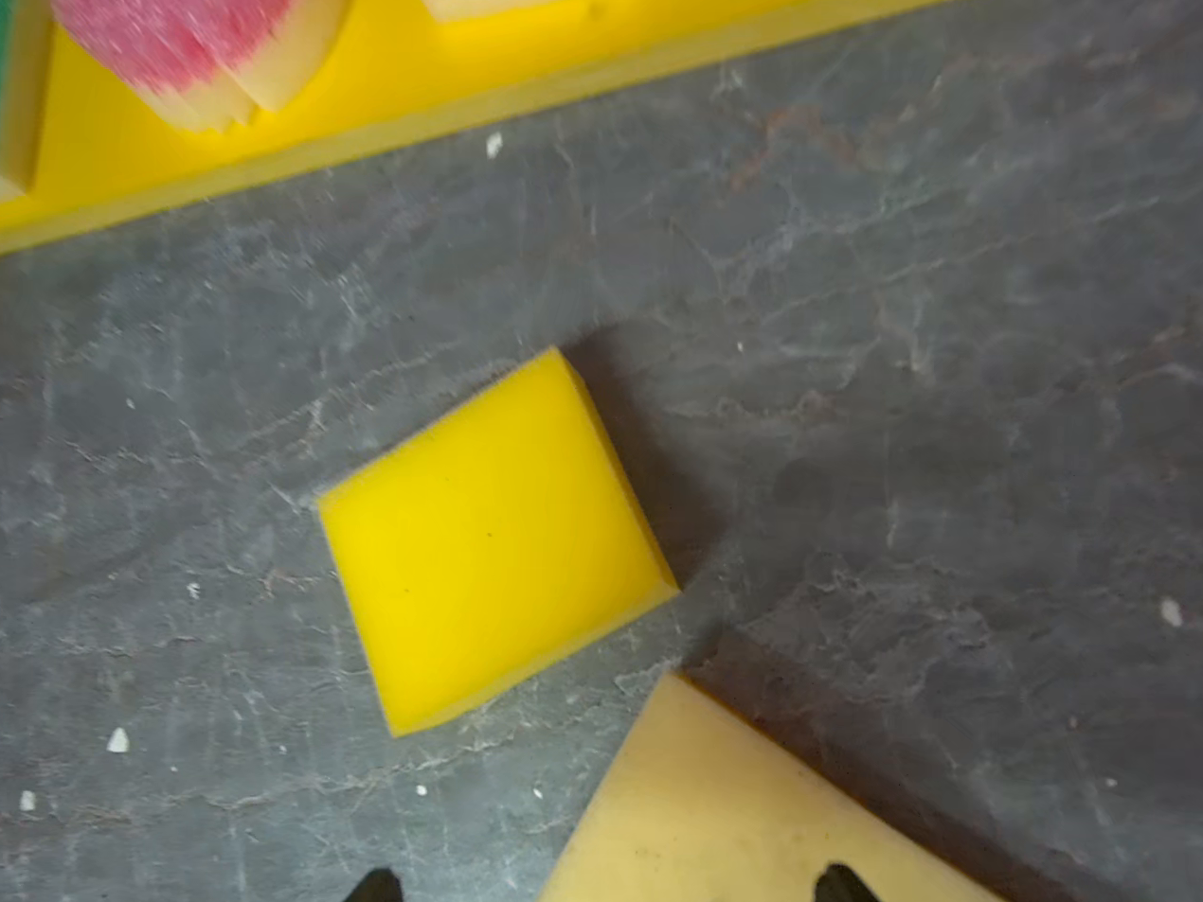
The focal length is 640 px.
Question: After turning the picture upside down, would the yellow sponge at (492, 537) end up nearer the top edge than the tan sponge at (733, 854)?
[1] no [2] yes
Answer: [1] no

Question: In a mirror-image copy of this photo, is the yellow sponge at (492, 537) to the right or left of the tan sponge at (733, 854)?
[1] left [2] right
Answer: [2] right

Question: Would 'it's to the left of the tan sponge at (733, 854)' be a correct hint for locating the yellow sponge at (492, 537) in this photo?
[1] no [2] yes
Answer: [2] yes

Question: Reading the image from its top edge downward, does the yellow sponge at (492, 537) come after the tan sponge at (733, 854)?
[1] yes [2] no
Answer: [2] no

